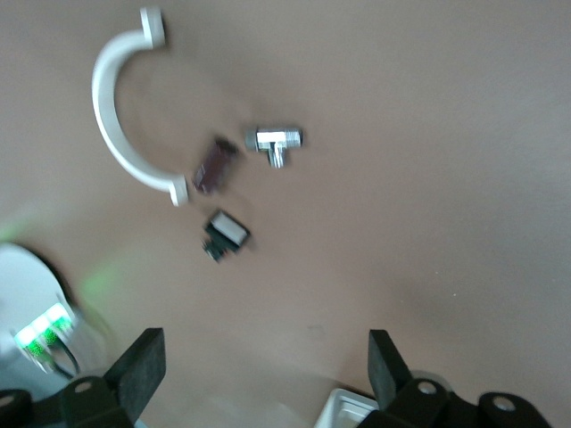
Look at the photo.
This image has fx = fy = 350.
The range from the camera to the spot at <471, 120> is 311 millimeters.
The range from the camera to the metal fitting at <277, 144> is 349 millimeters.
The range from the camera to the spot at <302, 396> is 546 millimeters.
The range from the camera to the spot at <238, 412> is 611 millimeters.
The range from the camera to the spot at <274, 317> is 484 millimeters.
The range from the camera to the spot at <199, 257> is 470 millimeters.
